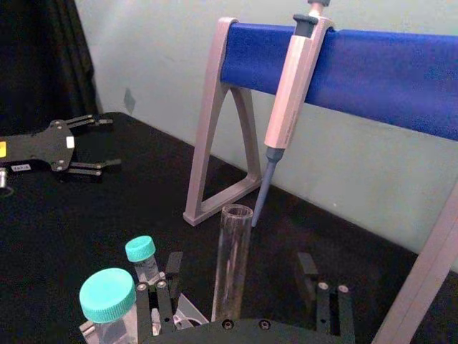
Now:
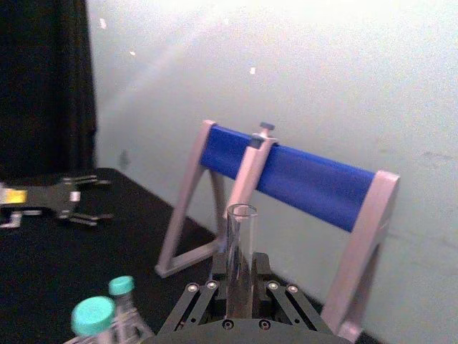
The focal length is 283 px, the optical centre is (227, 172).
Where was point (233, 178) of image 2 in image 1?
[271, 90]
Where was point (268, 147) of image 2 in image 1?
[321, 34]
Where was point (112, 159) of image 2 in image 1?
[116, 103]
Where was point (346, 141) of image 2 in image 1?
[431, 15]
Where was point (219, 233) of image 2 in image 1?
[251, 169]
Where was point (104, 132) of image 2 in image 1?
[102, 71]
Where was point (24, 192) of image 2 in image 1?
[4, 143]
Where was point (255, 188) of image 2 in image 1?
[304, 101]
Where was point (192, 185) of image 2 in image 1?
[213, 111]
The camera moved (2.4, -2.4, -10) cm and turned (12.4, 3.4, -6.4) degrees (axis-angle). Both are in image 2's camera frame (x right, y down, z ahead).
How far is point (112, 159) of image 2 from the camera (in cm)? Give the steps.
Same point in image 1: (116, 103)
Lens distortion: small
Without the rotation = (116, 103) rotated by (-12.4, -3.4, 6.4) degrees = (105, 152)
Parallax in x = 105 − 112 = -7 px, too small to triangulate
Estimated depth ≈ 97.6 cm
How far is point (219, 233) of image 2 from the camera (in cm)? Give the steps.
Same point in image 1: (251, 169)
Lens distortion: small
Without the rotation = (251, 169) rotated by (-12.4, -3.4, 6.4) degrees = (231, 233)
Parallax in x = 231 − 219 = 12 px
Pixels from centre = 231 − 227 = 4 px
Depth = (focal length × move right − pixels from centre × move ahead) ÷ parallax = (283 × 2.4 − 4 × (-10)) ÷ 12 = (679.2 − (-40)) ÷ 12 = 719.2 ÷ 12 = 59.9 cm
